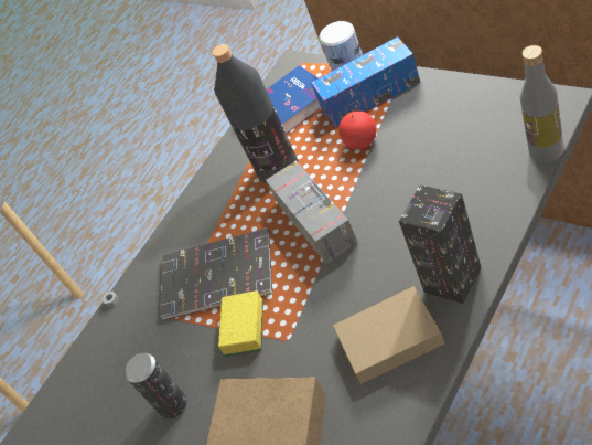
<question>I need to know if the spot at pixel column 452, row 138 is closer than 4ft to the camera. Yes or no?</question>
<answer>No.</answer>
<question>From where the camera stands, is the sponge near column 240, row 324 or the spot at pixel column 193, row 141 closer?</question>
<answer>The sponge near column 240, row 324.</answer>
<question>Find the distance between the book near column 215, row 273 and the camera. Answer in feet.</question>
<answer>5.2ft.</answer>
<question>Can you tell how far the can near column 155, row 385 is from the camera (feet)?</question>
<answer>4.5ft.</answer>
